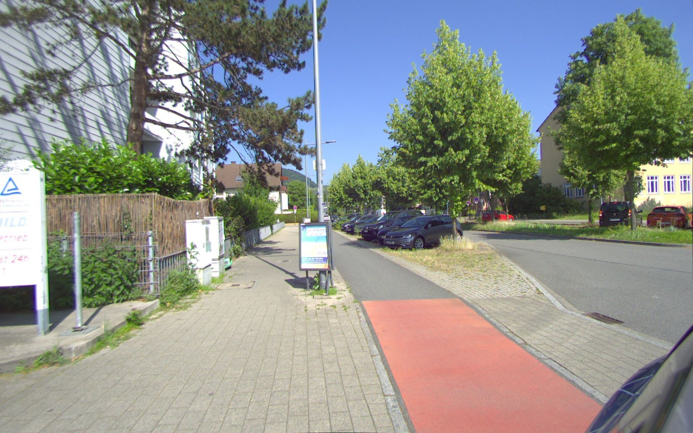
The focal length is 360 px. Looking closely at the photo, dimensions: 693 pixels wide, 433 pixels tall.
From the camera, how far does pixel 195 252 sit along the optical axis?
24.2ft

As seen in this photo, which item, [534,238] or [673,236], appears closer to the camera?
[673,236]

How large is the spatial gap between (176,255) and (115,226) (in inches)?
51.3

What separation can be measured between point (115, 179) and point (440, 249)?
1092cm

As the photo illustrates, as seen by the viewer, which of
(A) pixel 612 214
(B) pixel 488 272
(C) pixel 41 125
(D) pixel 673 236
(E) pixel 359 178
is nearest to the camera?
(B) pixel 488 272

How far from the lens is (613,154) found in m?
15.4

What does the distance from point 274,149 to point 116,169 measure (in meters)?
6.60

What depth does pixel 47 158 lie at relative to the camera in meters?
6.47

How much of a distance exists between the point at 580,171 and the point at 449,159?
18706 mm

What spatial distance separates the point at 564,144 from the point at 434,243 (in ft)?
22.5

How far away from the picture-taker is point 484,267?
31.1 feet

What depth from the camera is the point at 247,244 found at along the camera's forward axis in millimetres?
15987

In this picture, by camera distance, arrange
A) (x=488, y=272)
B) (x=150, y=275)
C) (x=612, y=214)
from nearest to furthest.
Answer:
(x=150, y=275) < (x=488, y=272) < (x=612, y=214)

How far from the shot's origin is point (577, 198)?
46.7 meters

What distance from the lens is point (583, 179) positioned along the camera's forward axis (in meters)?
26.3

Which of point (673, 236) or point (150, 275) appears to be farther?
point (673, 236)

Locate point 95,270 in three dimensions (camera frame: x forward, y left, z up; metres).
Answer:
(5.60, 3.84, -0.88)

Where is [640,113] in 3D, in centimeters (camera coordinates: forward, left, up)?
(1436, -1197, 381)

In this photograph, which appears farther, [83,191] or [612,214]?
[612,214]

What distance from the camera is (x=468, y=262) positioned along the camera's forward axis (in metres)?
10.5

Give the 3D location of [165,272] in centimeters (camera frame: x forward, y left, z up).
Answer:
(655, 322, -106)

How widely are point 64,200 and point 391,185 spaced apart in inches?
775

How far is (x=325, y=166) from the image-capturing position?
7.25 m
